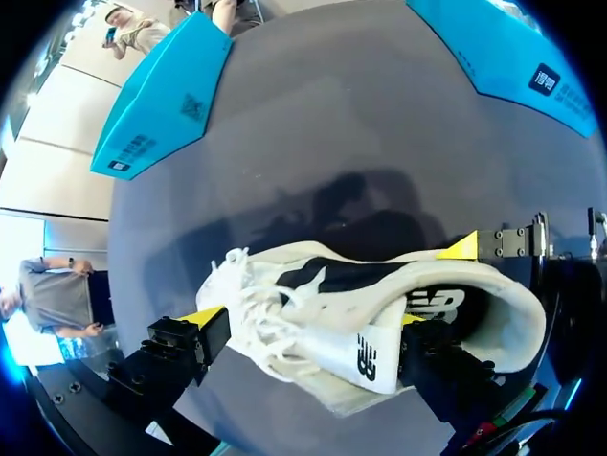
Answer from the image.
Calculate the distance from the sneaker at <313, 295> to the surface at <403, 233>.
It's about 110 millimeters.
How far into the scene is the surface at <451, 227>, counting from the camera?
Approximately 152 millimeters.
Tell me the distance from the viewpoint to the sneaker at <313, 295>.
It's 110 millimeters away.
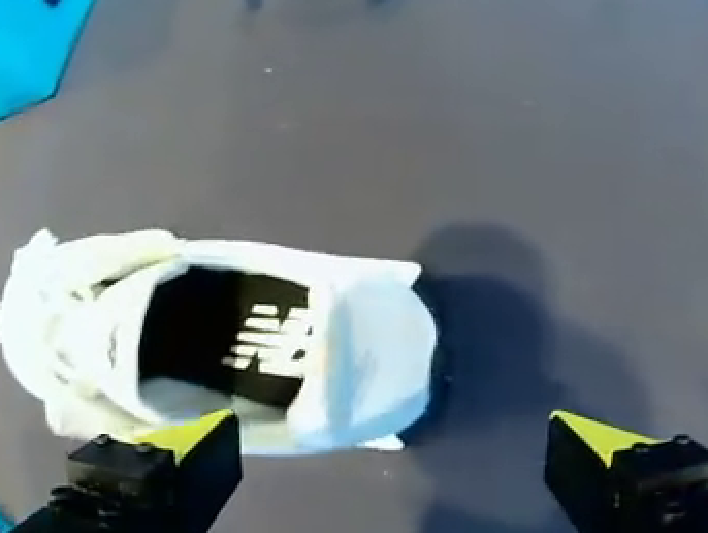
Calculate the distance from the surface at <502, 112> to the dark insole at <238, 348>.
It's about 185 millimeters.
How far into the scene is the surface at <502, 112>, counting from the camera?
Approximately 223 millimeters.
Tell me the distance from the viewpoint to the dark insole at <238, 348>.
It's 193 millimeters away.
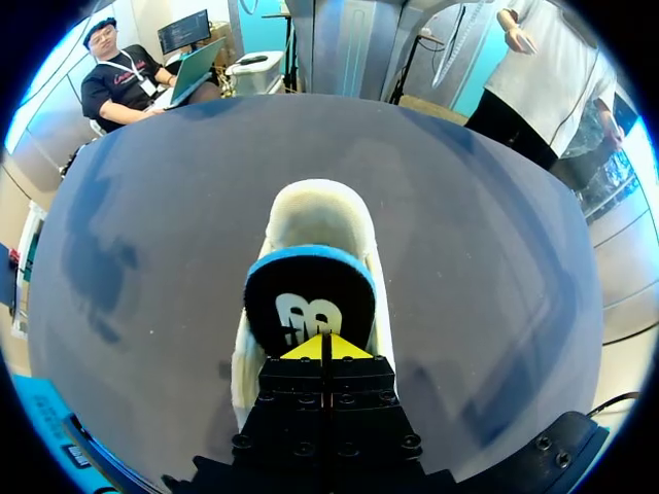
Calculate the distance from the insole at <310, 303> to the surface at <158, 182>.
It's about 298 millimeters.
How far into the scene is the surface at <370, 111>, counting from the camera?
Approximately 297 millimeters.
Tell me the distance from the viewpoint to the insole at <310, 303>.
It's 85 millimeters away.
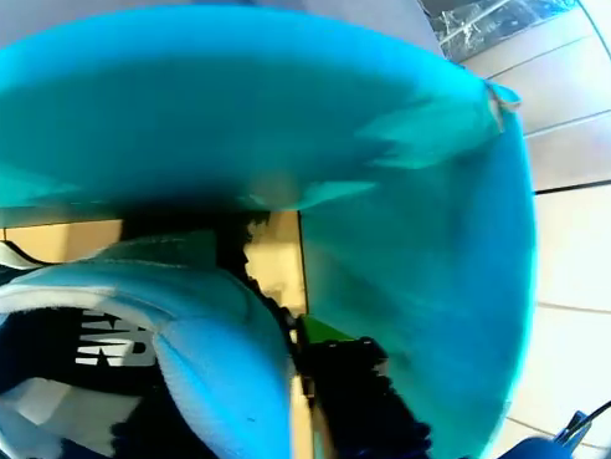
Calculate the distance from the surface at <364, 24> to the surface at <86, 326>.
It's about 328 millimeters.
How far into the scene is the surface at <364, 24>, counting from the camera?
Approximately 205 millimeters.
Tell me the distance from the viewpoint to the surface at <86, 326>.
It's 84 millimeters away.
